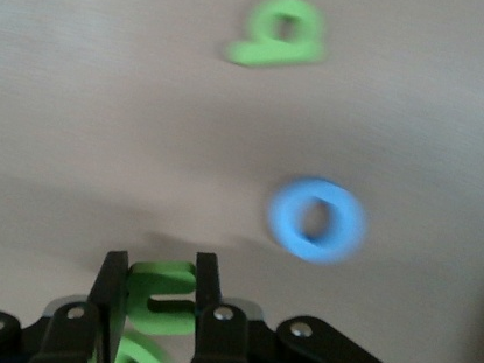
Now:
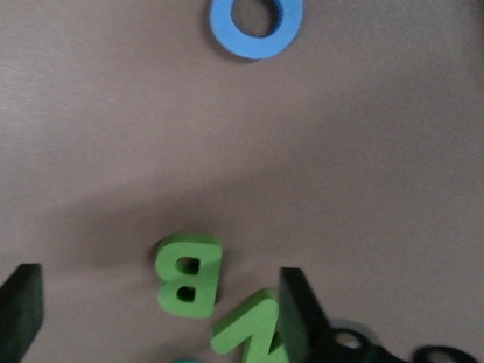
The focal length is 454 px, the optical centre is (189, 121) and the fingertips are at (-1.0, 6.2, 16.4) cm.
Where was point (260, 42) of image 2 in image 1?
[310, 246]
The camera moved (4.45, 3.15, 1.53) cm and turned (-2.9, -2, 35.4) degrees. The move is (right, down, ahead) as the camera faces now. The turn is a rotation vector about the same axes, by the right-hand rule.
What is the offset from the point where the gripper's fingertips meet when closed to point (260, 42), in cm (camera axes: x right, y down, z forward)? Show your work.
Match in image 1: (310, 246)
Lens distortion: small
Corrected for the turn = (310, 246) rotated by (2.9, 2, -35.4) degrees = (369, 127)
Shift in x = 369 - 260 = 109 px
Pixels from centre = 369 - 189 = 180 px
Depth = (focal length * move right - pixels from centre * move ahead) / shift = (454 * 4.45 - 180 * 1.53) / 109 = (2020.3 - 275.4) / 109 = 1744.9 / 109 = 16.0 cm
Right of the camera = (x - centre x) * depth / focal length = (260 - 189) * 16.0 / 454 = 2.5 cm
Down from the camera = (y - centre y) * depth / focal length = (42 - 121) * 16.0 / 454 = -2.8 cm
Offset = (right, down, depth) - fingertips = (2.5, -2.8, 16.0) - (-1.0, 6.2, 16.4) = (3.5, -9.0, -0.4) cm
If I closed now, would that point be between the fingertips? no
